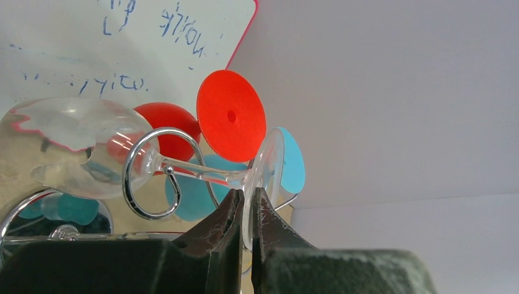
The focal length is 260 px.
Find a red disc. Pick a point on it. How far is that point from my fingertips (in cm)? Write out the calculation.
Where the fingertips would meet: pixel (249, 194), depth ~ 14.8 cm
Red disc: pixel (229, 106), depth ~ 20.7 cm
Forward = object depth - fingertip depth = 20.7 - 14.8 = 5.9 cm
Right of the fingertips ~ -1.9 cm
Down from the fingertips ~ -5.8 cm
Straight-line distance = sqrt(forward**2 + right**2 + down**2) = sqrt(5.9**2 + (-1.9)**2 + (-5.8)**2) = 8.5 cm
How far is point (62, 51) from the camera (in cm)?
29.6
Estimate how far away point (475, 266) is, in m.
0.718
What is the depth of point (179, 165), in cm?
16.5
